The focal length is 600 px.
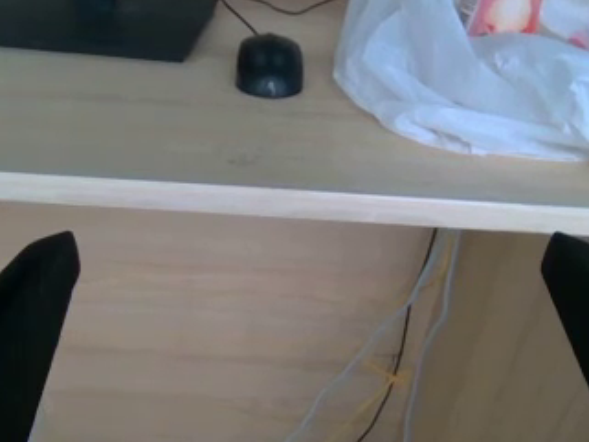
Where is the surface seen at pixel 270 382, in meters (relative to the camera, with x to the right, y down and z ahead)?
(-0.045, 0.306, 1.116)

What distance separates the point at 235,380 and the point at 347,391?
0.689 ft

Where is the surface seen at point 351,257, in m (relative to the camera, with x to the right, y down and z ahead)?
(0.089, 0.061, 0.961)

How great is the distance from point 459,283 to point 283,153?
0.58m

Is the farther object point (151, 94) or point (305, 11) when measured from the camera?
point (305, 11)

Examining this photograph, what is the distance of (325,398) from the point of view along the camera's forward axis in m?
1.12

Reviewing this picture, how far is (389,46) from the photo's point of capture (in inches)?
17.75

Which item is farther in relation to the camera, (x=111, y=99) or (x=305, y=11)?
(x=305, y=11)

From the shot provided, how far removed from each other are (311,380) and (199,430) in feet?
0.90

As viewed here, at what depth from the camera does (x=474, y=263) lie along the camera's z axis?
2.791 ft

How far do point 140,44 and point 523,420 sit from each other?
0.57 meters

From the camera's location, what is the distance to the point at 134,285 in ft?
3.23

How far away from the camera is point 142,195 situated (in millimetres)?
345

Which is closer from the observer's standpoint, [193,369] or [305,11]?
[305,11]

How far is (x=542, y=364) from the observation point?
65.5 centimetres

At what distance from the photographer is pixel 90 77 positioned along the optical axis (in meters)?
0.47

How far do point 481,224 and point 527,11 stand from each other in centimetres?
19.0

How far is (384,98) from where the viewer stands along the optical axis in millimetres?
434

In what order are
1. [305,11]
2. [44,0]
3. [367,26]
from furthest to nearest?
[305,11] > [44,0] > [367,26]

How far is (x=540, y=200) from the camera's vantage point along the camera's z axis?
362 millimetres

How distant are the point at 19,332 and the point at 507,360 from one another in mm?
721

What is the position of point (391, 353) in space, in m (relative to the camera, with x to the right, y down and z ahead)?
(0.169, 0.233, 1.049)

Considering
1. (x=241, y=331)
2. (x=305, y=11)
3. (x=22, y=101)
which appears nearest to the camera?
(x=22, y=101)
